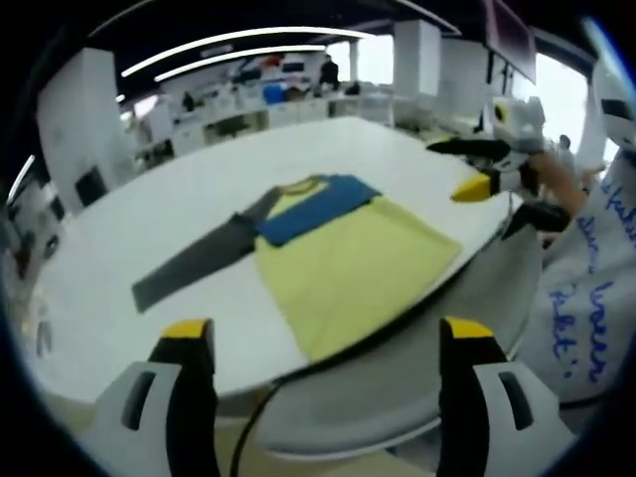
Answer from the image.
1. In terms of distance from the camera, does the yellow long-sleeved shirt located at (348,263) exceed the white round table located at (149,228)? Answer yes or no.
no
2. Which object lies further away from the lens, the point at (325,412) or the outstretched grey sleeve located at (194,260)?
outstretched grey sleeve located at (194,260)
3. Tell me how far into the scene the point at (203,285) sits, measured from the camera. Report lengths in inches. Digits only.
13
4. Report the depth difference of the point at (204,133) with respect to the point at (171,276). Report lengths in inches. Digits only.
64
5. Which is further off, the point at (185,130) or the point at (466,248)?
point at (185,130)
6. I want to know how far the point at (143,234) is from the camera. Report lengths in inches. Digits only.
18
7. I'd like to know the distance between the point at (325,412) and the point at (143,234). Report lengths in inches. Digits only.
25
